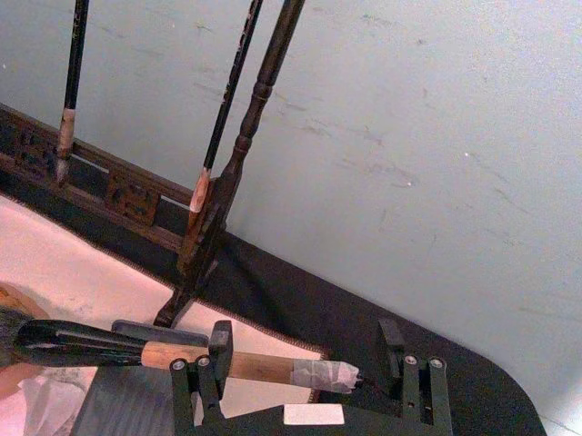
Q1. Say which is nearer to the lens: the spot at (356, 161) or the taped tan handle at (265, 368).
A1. the taped tan handle at (265, 368)

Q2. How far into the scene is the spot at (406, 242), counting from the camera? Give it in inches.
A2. 16.5 inches

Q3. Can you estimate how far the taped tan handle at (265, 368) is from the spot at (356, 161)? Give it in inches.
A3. 10.8 inches

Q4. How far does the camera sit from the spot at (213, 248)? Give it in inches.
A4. 12.5 inches

